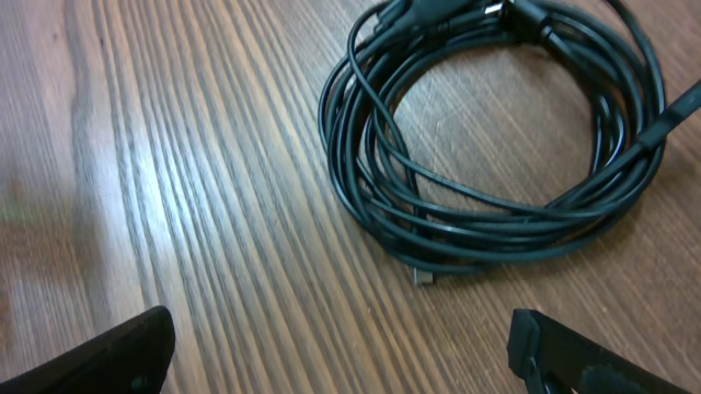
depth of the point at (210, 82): 194 mm
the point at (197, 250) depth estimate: 171 mm
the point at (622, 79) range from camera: 141 mm
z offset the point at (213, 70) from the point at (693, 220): 62 mm
